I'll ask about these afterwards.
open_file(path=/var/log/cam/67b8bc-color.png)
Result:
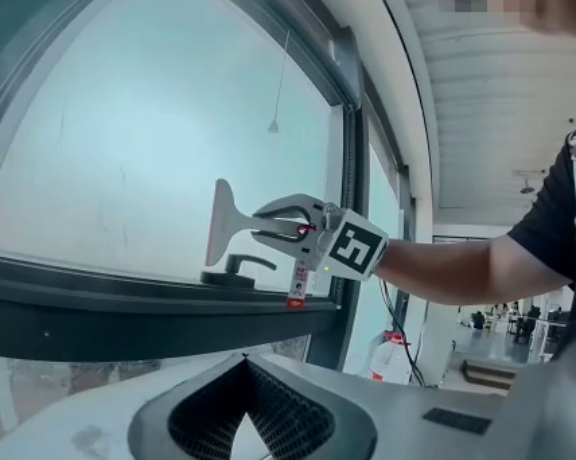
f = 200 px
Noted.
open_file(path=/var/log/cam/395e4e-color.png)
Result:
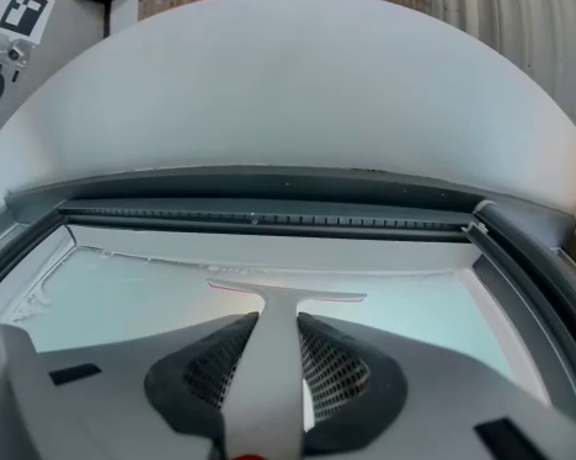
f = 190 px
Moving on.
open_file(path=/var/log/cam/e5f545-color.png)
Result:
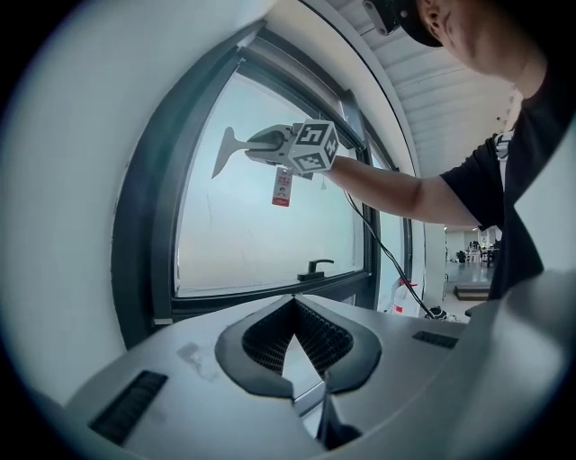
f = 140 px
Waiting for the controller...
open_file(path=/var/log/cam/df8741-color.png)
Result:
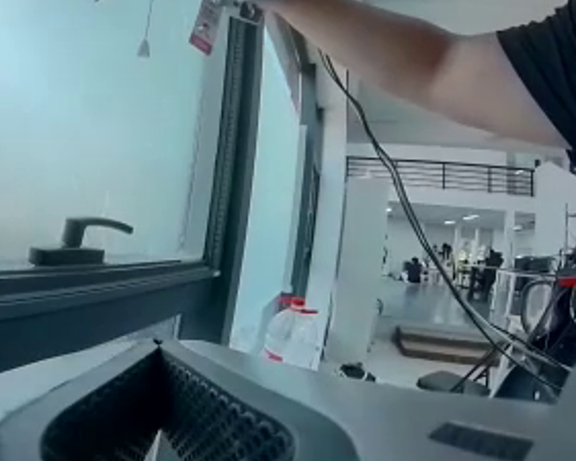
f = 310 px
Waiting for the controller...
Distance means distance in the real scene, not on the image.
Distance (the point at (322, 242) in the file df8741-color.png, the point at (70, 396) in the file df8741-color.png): 336cm
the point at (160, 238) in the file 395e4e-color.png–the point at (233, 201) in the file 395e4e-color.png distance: 12cm
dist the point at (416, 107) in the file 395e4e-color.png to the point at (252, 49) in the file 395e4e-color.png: 24cm
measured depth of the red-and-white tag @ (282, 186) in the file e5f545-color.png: 30cm
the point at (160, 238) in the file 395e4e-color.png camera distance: 23cm
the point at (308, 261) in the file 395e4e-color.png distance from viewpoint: 24cm
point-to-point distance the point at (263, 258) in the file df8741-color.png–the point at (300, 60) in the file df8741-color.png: 173cm
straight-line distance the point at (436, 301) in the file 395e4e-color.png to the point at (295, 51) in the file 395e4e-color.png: 37cm
